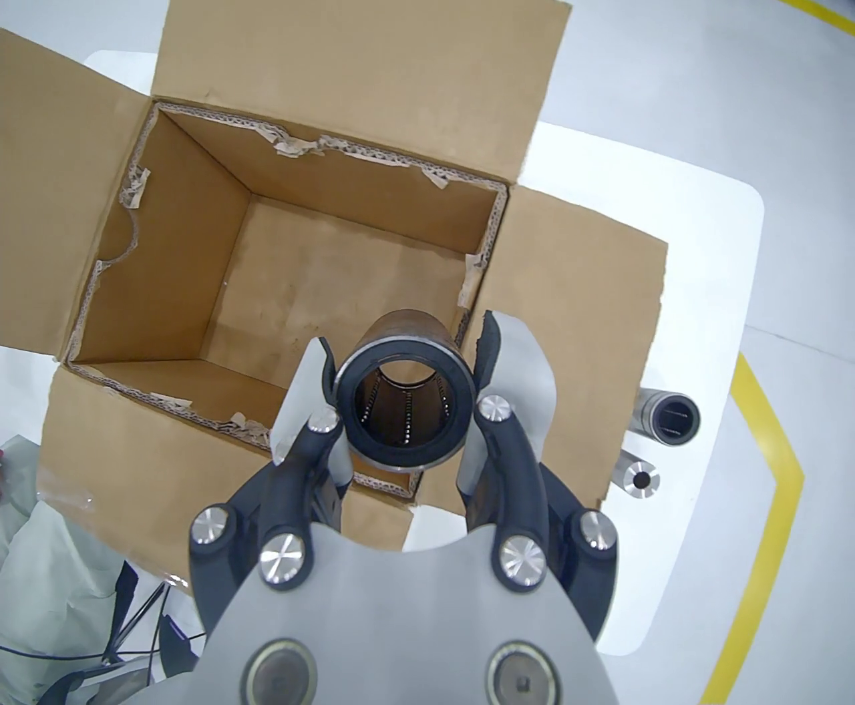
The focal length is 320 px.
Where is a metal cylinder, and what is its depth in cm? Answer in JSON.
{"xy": [666, 417], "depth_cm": 29.9}
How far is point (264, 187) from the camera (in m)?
0.36
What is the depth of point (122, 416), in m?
0.23
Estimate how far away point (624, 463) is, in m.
0.32
